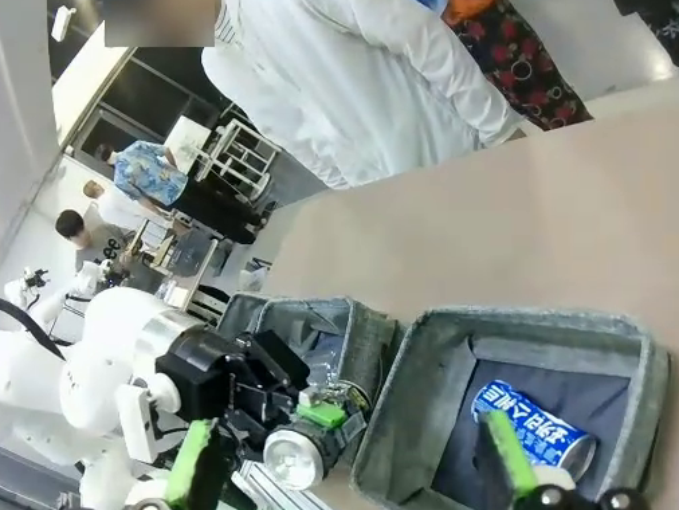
From the camera, how far is point (454, 290)? Reply in plain English. Answer: Roughly 64.4 centimetres.
How far away does point (150, 509) sit from the point where this was shot? Reply in plain English. Answer: Around 9.5 centimetres.
Tell me how far it is between point (66, 195) and point (316, 350). Reply in plain English. Answer: About 566.5 centimetres apart.
Which is nearer in depth, point (316, 350) or point (471, 46)? Reply in plain English. Answer: Point (316, 350) is in front.
For this image, determine the depth of point (526, 412). Reply in plain English. Answer: Somewhere near 40.0 centimetres.
Is point (66, 195) more remote from the camera than point (4, 503)? (yes/no) Answer: yes
How far apart are point (526, 412) and point (471, 46) in real space, point to point? Reply in plain English. Answer: Straight line: 104.4 centimetres.
